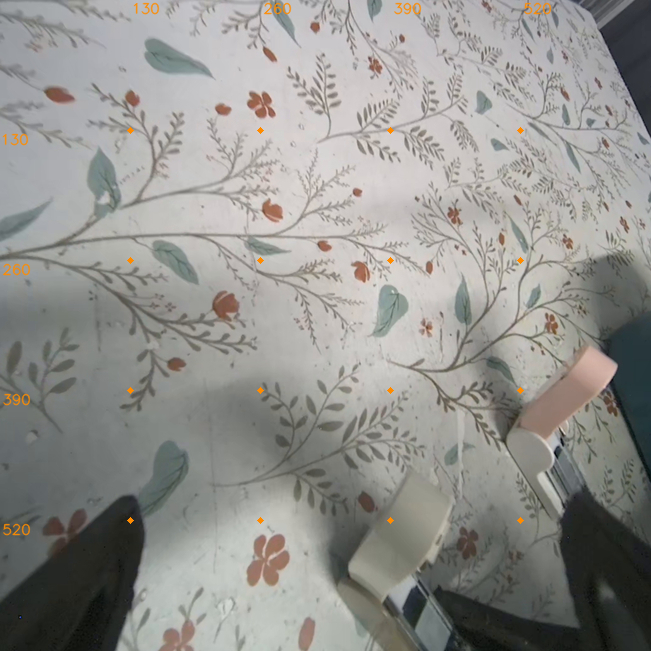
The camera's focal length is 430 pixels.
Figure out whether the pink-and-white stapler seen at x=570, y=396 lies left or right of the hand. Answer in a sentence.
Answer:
To bring the tool in line with the pink-and-white stapler seen at x=570, y=396, nudge it right.
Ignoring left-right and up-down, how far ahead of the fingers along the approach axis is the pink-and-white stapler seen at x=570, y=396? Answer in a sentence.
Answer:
Measured along the approach axis, the fingertips are short of the pink-and-white stapler seen at x=570, y=396 by 9.8 centimetres.
